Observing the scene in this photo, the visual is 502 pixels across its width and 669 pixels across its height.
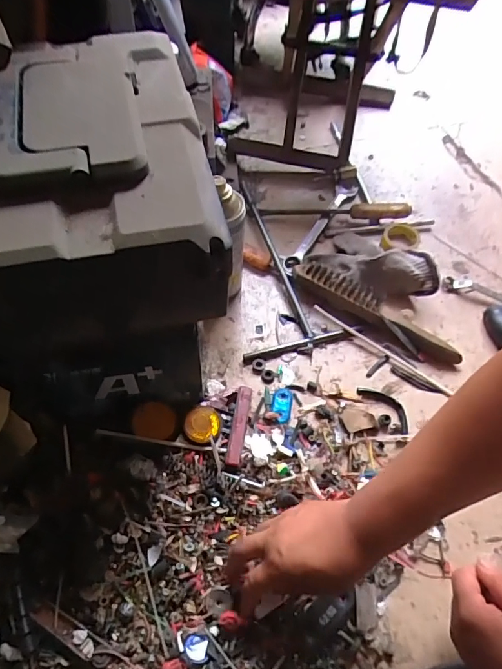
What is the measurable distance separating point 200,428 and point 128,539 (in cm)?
14.2

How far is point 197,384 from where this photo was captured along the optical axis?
1.737 ft

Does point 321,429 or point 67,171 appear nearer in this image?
point 67,171

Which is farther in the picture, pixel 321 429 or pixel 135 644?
pixel 321 429

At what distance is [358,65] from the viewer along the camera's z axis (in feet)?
2.647

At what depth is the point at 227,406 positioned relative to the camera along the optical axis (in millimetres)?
537

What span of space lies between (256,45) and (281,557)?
106.1 cm

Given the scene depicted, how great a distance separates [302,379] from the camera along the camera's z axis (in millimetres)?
582

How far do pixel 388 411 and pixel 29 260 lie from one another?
1.448 feet

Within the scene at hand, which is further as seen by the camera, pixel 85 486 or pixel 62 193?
pixel 85 486

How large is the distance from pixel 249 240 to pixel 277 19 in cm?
68.3

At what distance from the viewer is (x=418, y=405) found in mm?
568

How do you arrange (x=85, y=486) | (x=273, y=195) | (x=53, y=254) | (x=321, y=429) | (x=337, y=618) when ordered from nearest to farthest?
(x=53, y=254) → (x=337, y=618) → (x=85, y=486) → (x=321, y=429) → (x=273, y=195)

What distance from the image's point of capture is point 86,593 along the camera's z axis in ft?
1.325

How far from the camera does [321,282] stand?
63.2 cm

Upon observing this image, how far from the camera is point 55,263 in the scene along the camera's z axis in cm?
31.5

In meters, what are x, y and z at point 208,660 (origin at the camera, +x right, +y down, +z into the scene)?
(-0.039, 0.303, 0.381)

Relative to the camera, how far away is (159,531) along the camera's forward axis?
44.8 centimetres

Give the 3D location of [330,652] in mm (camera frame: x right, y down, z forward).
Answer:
(76, 308, 402)

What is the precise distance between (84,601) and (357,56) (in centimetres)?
88.4

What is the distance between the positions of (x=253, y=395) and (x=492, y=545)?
316 millimetres

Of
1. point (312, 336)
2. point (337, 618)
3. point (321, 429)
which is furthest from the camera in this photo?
point (312, 336)

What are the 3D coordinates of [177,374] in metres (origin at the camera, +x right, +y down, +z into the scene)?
(-0.085, 0.047, 0.495)
